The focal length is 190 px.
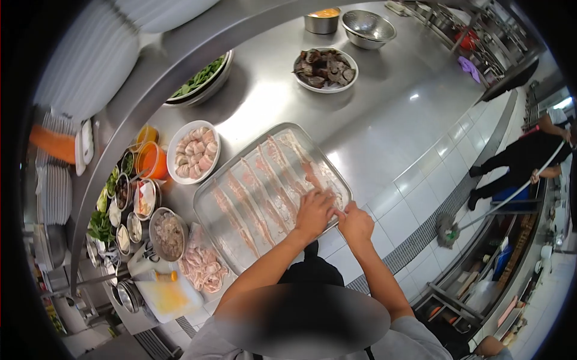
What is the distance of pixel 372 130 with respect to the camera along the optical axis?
59.8cm

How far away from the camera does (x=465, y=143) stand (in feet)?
4.268

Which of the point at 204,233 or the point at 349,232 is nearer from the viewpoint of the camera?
the point at 349,232

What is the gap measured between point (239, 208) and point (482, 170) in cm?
221.1

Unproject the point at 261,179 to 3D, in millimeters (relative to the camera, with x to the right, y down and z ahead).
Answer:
(-128, -36, 569)

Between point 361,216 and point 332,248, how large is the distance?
103.0cm

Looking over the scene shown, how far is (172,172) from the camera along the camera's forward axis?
531 mm

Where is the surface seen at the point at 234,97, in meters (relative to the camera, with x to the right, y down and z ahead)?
(-0.263, -0.364, 0.616)

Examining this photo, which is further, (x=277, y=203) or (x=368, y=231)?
(x=277, y=203)

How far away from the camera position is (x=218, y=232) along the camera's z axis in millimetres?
553

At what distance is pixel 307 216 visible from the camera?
1.612 feet

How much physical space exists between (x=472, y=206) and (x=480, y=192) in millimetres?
166

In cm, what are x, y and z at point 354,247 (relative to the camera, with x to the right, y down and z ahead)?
(13.2, 14.5, 44.3)

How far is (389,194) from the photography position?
1.428m

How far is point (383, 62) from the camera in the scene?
603mm

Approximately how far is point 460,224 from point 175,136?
2096 millimetres

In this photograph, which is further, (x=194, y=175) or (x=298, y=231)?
(x=194, y=175)

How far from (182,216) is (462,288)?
1869 millimetres

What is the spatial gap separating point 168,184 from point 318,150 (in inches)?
23.16

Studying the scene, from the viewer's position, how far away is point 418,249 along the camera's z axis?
1.349 m

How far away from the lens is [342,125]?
0.595 meters
